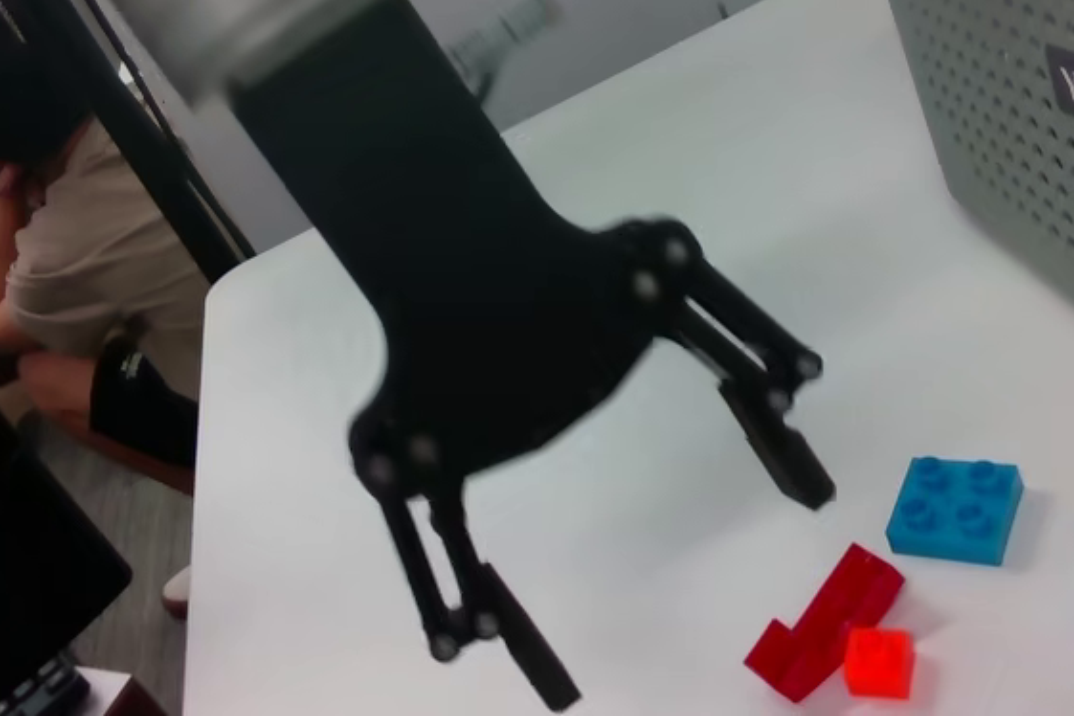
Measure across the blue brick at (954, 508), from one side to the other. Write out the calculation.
Real size ~ 3.1 cm
Edge pixels: (947, 559), (961, 460)
Apparent size = sqrt((961 - 947)**2 + (559 - 460)**2) = 100 px
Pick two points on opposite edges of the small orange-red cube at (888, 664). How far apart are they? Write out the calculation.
Real size ~ 1.8 cm
Edge pixels: (845, 664), (914, 664)
Apparent size = 914 - 845 = 69 px
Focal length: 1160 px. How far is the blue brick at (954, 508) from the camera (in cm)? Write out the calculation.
Distance from the camera = focal length * real size / apparent size = 1160 * 3.1 / 100 = 36.0 cm
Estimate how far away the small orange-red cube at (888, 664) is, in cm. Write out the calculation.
Distance from the camera = focal length * real size / apparent size = 1160 * 1.8 / 69 = 30.3 cm
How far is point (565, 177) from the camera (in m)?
0.64
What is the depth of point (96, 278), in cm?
136.8
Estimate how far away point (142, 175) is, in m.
1.05
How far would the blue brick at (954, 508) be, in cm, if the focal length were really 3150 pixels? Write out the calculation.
Distance from the camera = focal length * real size / apparent size = 3150 * 3.1 / 100 = 97.7 cm
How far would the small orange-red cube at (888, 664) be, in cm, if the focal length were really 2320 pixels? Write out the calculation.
Distance from the camera = focal length * real size / apparent size = 2320 * 1.8 / 69 = 60.5 cm
